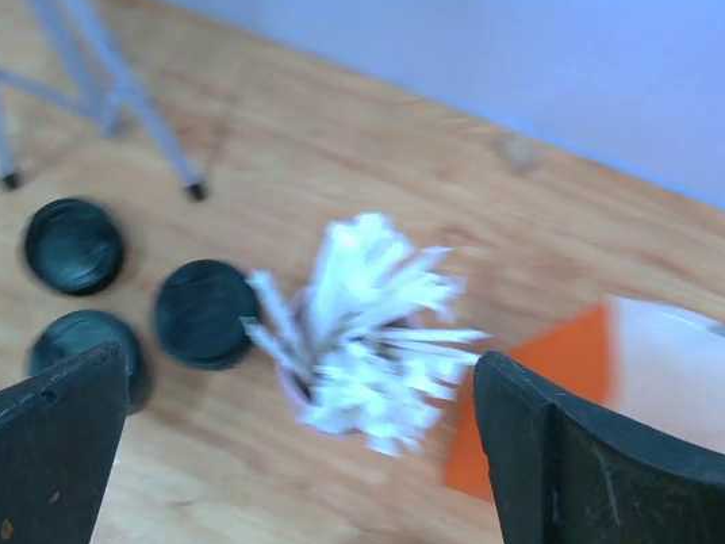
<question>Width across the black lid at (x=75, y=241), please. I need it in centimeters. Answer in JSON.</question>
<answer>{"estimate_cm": 9.6}</answer>
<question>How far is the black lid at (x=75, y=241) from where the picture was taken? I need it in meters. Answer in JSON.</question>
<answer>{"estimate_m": 0.561}</answer>
